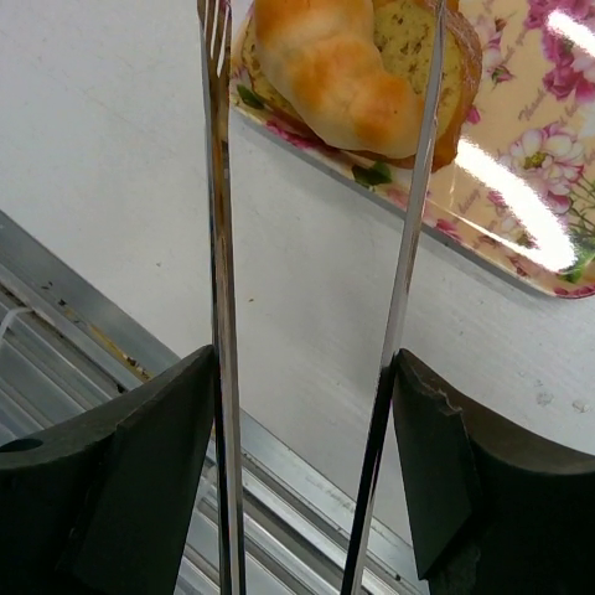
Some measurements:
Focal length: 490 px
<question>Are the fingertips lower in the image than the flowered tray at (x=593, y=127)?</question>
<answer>Yep.</answer>
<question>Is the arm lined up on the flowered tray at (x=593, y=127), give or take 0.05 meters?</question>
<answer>Nope</answer>
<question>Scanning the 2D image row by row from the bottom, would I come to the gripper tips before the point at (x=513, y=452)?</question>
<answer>Nope.</answer>
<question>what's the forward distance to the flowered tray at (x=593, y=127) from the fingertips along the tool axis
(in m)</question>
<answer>Roughly 0.115 meters ahead of the tips.</answer>
